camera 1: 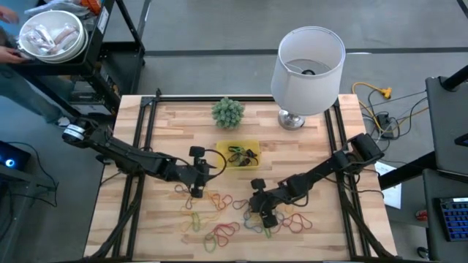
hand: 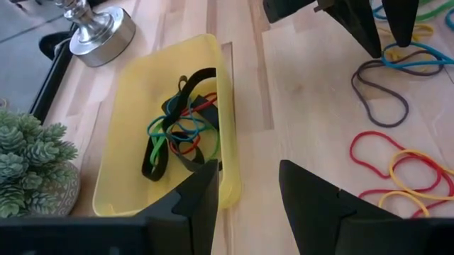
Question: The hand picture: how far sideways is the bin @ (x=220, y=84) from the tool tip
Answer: left 1.9 cm

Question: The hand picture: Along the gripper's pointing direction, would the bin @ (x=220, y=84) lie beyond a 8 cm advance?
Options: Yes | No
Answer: Yes

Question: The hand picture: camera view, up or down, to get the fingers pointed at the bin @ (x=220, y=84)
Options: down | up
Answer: up

